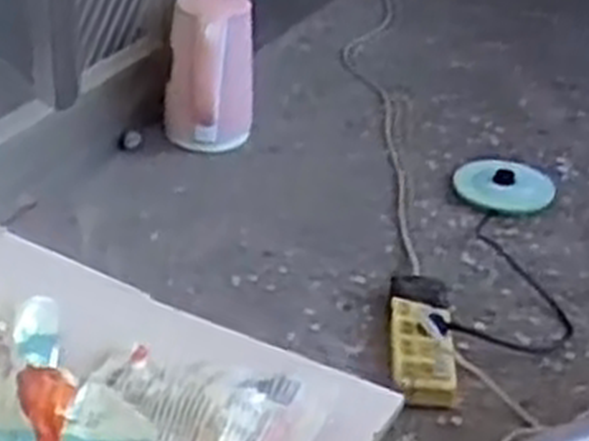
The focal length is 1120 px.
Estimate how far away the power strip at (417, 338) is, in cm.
141.2
